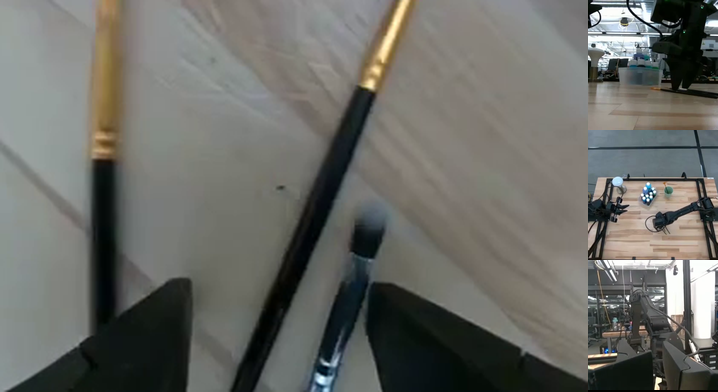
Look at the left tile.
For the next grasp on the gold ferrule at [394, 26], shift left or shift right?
right

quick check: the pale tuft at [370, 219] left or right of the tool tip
right

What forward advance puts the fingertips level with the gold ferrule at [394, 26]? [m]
0.01

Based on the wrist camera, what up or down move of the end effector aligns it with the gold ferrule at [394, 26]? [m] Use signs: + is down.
-0.05

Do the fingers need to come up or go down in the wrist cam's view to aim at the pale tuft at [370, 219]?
up

